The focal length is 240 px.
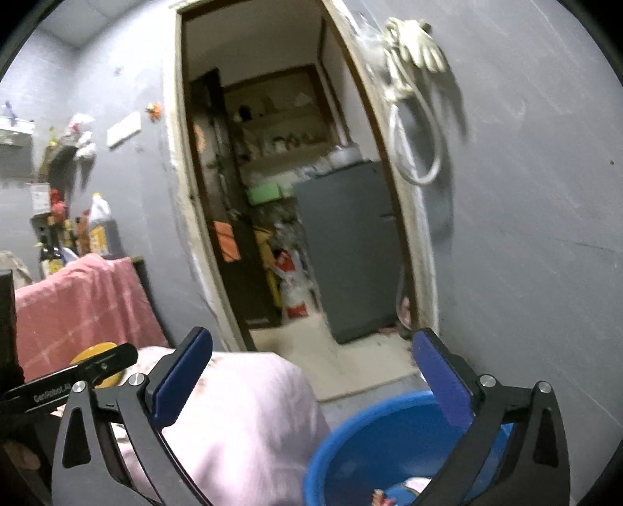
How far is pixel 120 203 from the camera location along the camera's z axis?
66.7 centimetres

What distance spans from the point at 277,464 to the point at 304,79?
2.402 metres

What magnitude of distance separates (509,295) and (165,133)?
1.174 m

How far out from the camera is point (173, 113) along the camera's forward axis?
0.632 m

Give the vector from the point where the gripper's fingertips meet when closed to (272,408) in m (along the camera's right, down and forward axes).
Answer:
(-0.047, 0.151, 0.130)

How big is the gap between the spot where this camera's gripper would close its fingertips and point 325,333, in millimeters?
1326

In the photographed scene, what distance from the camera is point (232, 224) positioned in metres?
1.516

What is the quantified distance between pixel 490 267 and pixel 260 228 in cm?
142.1

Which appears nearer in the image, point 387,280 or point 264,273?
point 387,280

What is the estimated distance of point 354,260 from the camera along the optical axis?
111.1 cm

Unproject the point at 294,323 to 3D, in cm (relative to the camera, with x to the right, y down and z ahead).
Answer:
(-9.7, 44.2, 163.1)

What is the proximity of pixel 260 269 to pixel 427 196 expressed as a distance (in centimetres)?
116.3

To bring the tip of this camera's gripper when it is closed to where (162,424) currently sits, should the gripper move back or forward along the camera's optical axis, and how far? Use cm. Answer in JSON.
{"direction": "back", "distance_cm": 7.5}

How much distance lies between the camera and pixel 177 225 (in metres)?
0.704

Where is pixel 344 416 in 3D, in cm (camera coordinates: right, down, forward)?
(12.9, 58.0, 74.3)

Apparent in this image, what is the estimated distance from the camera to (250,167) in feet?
6.176

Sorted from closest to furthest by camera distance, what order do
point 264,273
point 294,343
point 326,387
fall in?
1. point 326,387
2. point 294,343
3. point 264,273

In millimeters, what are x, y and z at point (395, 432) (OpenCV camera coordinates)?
(140, 279, 295)

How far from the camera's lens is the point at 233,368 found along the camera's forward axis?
333mm

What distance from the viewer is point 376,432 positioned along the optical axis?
291mm

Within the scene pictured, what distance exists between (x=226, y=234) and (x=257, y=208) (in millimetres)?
421

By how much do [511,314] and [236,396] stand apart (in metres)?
0.665

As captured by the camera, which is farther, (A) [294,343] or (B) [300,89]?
(B) [300,89]

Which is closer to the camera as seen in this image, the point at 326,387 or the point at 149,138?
the point at 149,138

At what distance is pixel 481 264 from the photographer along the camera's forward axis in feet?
1.878

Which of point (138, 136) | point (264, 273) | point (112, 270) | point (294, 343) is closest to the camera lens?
point (112, 270)

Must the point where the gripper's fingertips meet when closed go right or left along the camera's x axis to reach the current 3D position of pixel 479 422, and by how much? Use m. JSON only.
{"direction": "right", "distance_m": 0.048}
